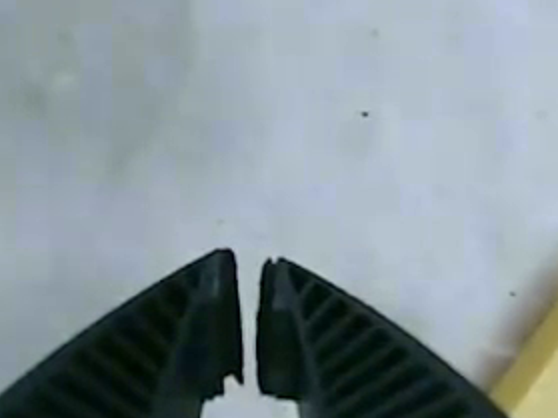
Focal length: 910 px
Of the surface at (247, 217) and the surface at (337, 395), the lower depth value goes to the surface at (337, 395).
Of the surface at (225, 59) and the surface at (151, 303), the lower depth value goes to the surface at (151, 303).
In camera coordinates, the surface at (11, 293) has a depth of 16.1 centimetres.
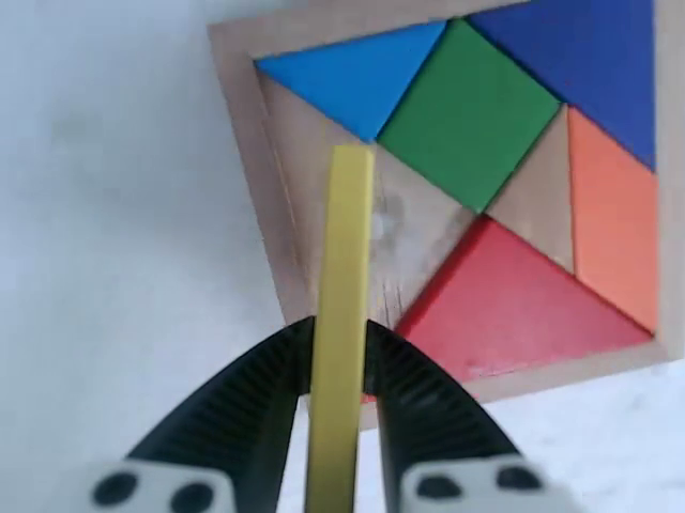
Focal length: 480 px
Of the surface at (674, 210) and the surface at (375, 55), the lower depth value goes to the surface at (375, 55).
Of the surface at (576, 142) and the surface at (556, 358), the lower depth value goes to the surface at (576, 142).
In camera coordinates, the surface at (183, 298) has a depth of 15.3 centimetres.
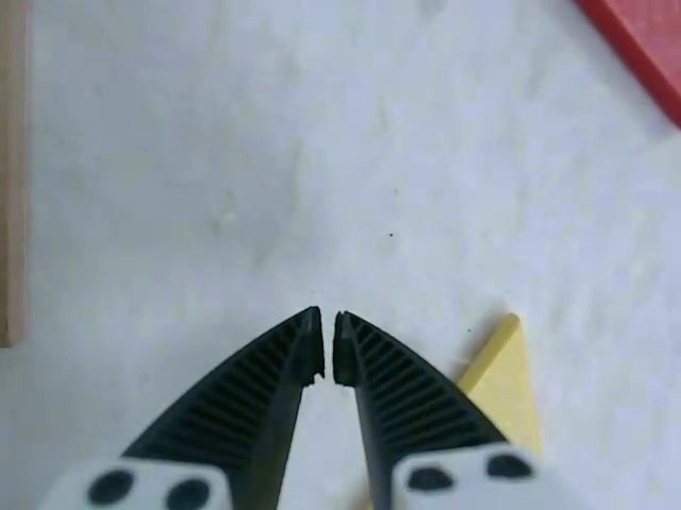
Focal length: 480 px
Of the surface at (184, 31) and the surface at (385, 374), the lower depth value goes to the surface at (385, 374).
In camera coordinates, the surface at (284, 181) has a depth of 15.2 centimetres.
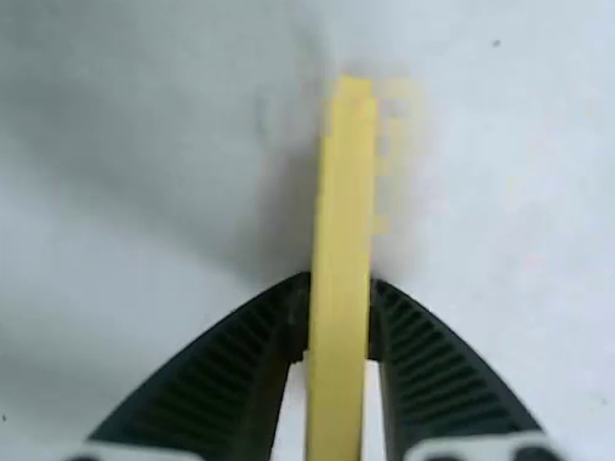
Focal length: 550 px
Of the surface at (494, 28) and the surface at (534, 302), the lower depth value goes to the surface at (494, 28).
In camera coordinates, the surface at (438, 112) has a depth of 11.0 centimetres.
